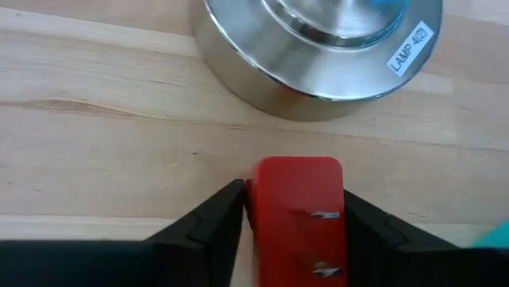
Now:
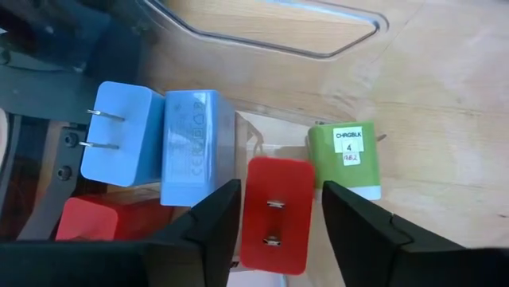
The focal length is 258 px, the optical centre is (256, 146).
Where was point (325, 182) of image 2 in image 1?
on the gripper
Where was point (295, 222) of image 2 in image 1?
moved
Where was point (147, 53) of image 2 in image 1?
out of view
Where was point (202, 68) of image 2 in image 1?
out of view
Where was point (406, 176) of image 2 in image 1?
out of view
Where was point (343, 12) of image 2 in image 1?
out of view
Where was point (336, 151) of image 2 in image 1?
out of view
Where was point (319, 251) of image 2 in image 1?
out of view
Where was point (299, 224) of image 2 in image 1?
moved
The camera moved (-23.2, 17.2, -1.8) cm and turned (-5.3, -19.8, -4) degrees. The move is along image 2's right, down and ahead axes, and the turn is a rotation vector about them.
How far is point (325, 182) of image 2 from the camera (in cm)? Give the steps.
Match in image 1: it moves with the camera, so can't triangulate
Estimated depth: about 10.4 cm
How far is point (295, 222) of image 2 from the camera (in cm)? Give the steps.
Match in image 1: it moved, so can't triangulate
Estimated depth: about 10.5 cm
